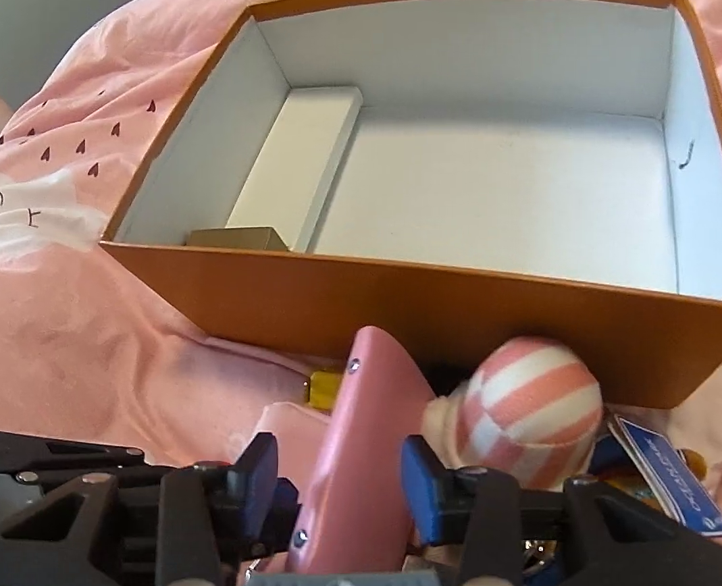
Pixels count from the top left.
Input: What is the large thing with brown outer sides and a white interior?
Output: It is an open box.
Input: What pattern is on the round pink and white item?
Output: Stripes
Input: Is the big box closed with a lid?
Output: No, it's open.
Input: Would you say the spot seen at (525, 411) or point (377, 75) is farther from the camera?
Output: Of the spot seen at (525, 411) and point (377, 75), the more remote from the camera is point (377, 75).
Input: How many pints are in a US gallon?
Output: There are 8 pints in a US gallon.
